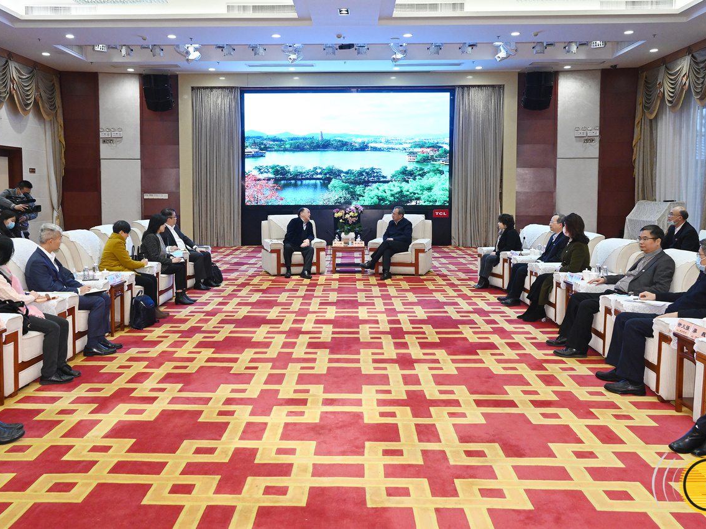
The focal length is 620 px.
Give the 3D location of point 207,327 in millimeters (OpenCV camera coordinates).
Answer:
(-1562, 679, 6651)

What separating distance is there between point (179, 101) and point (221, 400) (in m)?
11.4

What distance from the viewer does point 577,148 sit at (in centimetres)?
1378

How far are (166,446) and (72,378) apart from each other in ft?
5.23

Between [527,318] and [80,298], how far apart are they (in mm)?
4641

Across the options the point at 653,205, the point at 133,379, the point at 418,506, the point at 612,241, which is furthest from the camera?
the point at 653,205

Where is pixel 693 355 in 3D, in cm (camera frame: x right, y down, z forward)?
(215, 58, 393)

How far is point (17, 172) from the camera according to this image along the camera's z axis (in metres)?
12.0

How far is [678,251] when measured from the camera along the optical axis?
213 inches

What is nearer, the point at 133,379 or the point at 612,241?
the point at 133,379

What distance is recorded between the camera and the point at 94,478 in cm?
315

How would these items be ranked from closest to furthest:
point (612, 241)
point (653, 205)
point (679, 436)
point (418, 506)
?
point (418, 506)
point (679, 436)
point (612, 241)
point (653, 205)

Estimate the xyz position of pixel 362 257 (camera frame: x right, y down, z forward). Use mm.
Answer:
(159, -115, 10962)

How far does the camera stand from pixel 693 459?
3.39m

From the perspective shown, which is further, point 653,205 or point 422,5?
point 653,205

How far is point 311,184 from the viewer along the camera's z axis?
14697 millimetres

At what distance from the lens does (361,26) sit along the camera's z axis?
9759 millimetres

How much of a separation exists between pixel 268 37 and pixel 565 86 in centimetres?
696

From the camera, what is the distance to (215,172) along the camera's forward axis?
47.4ft

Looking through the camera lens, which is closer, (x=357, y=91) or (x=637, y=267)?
(x=637, y=267)

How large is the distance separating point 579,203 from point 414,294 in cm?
692

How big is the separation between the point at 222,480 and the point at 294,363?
218 cm

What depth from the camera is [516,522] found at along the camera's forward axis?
9.05 ft
